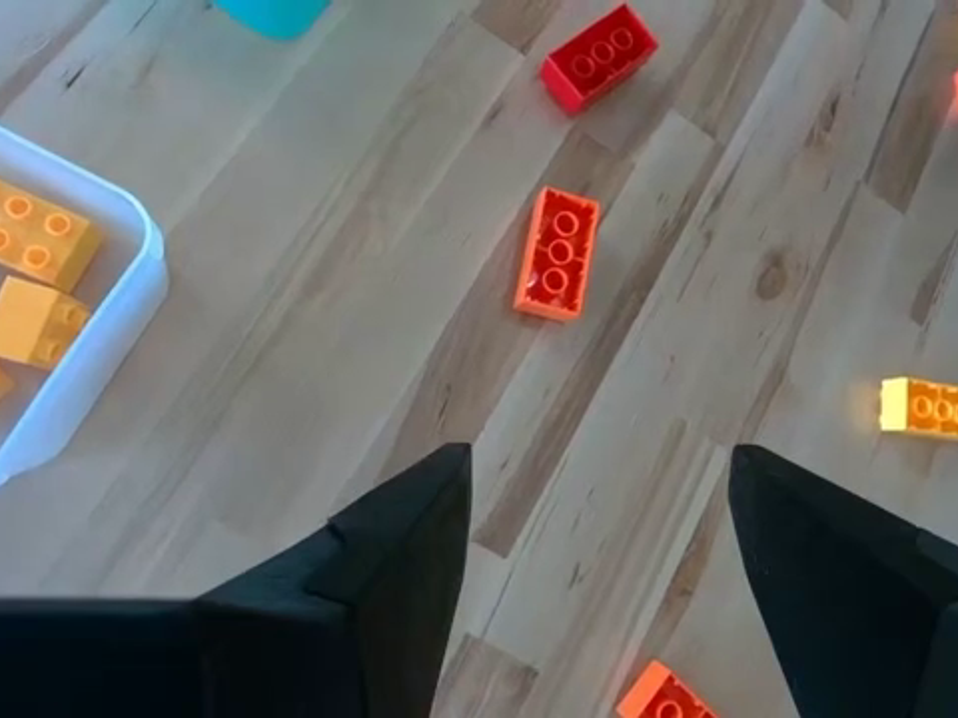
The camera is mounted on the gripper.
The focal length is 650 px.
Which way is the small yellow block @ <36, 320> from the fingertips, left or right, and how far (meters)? 0.220 m to the left
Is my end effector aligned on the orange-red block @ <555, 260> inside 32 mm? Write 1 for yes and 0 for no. 1
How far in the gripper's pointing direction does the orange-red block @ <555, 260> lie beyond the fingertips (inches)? 9.9 in
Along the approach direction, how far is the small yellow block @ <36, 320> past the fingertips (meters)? 0.153 m
